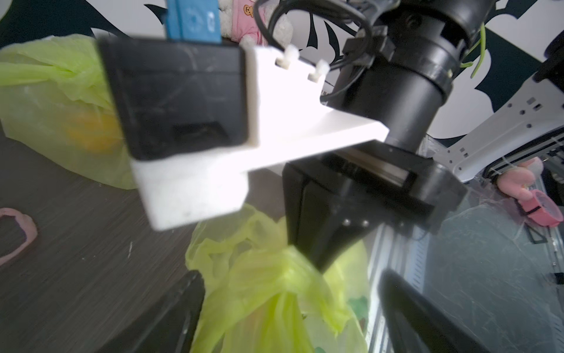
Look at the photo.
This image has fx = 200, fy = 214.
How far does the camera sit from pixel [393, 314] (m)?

0.085 m

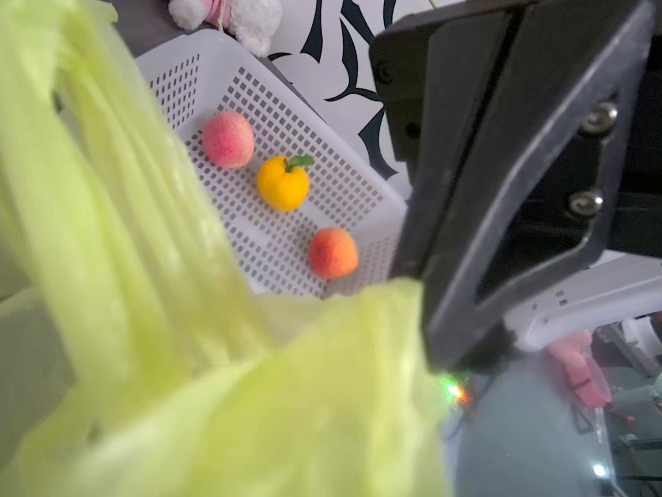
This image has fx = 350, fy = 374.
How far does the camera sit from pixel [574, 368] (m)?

0.801 m

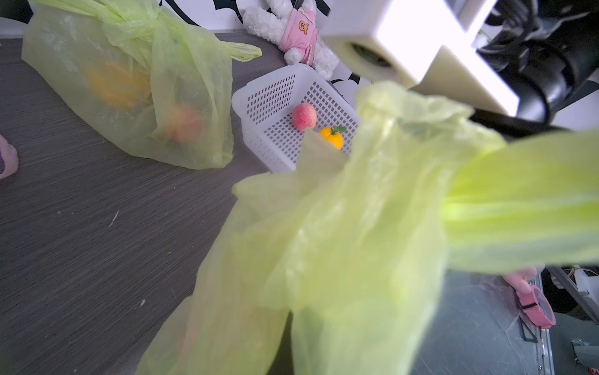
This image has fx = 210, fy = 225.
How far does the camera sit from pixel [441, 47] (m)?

0.067 m

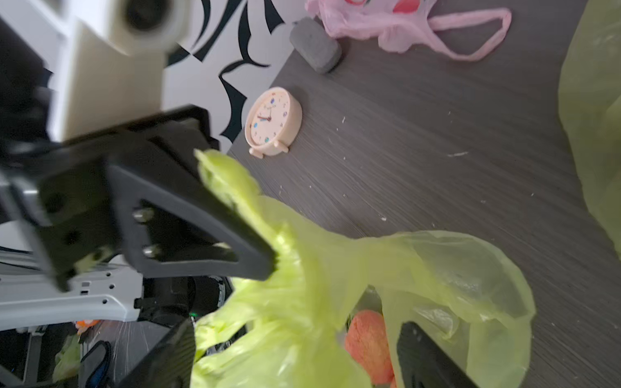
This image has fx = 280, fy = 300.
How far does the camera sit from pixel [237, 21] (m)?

0.567 m

